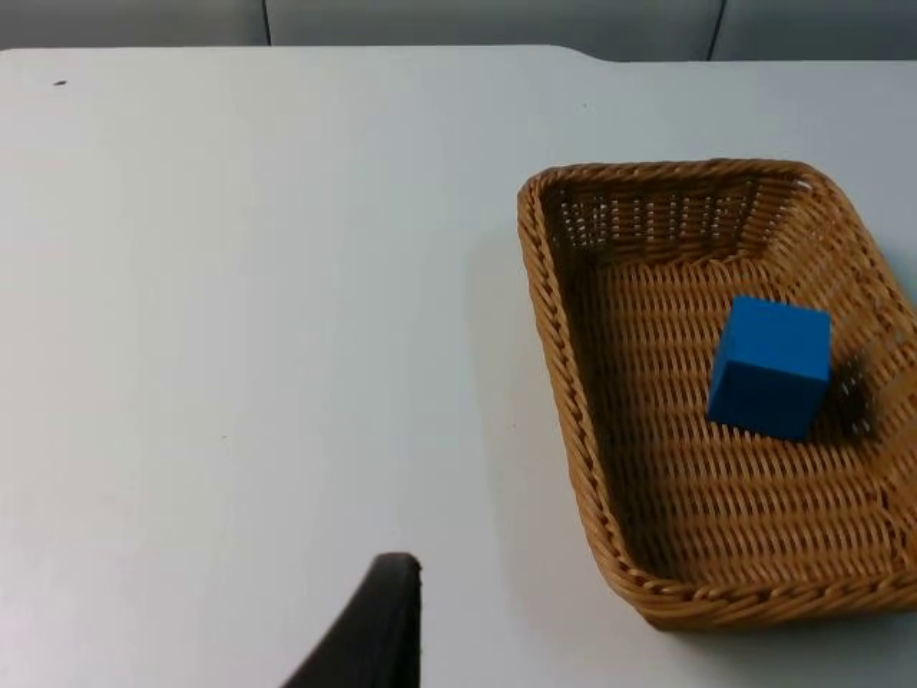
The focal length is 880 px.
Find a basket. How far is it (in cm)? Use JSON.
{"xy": [552, 330], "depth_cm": 45.5}
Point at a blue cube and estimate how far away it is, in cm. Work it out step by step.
Location: (770, 366)
Edge pixels: (759, 431), (784, 305)
Size in the image = sqrt((784 - 759)^2 + (431 - 305)^2) = 128 px
Actual size ≈ 6.8 cm
Distance = focal length * actual size / size in the image = 880 * 6.8 / 128 = 46.8 cm
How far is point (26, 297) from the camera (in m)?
0.54
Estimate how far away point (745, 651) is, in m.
0.41
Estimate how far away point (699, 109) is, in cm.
70.5
